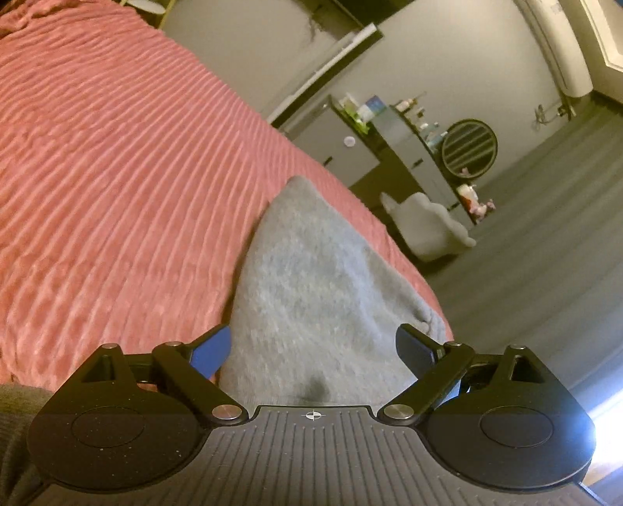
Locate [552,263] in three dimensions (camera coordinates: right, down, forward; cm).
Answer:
(126.8, 1.3, 118.0)

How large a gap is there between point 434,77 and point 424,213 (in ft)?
3.055

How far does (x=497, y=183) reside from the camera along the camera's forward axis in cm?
185.1

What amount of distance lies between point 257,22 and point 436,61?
1133 millimetres

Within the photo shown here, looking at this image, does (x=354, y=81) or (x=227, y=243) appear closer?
(x=227, y=243)

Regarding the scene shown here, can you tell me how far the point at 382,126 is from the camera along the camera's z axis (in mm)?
1486

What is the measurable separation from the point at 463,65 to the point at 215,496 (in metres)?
2.126

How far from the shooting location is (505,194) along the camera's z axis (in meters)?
1.717

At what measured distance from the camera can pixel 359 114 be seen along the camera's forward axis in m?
1.596

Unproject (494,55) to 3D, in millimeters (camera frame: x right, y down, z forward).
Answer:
(1206, -1380, 1313)

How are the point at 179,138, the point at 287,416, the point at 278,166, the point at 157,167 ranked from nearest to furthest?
1. the point at 287,416
2. the point at 157,167
3. the point at 179,138
4. the point at 278,166

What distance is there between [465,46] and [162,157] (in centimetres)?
199.5

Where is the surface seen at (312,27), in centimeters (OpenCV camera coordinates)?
(-1.2, -141.5, 135.6)

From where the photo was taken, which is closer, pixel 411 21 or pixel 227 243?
pixel 227 243

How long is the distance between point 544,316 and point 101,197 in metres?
1.595

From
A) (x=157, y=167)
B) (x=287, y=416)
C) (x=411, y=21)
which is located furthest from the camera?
(x=411, y=21)

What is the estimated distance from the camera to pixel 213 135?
0.342 meters

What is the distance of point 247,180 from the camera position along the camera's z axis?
1.132ft

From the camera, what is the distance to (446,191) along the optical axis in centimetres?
159.8

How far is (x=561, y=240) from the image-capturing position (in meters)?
1.191

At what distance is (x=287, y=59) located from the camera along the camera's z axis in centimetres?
148.6

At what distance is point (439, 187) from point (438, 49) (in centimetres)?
91.7

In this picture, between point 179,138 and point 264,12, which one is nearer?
point 179,138
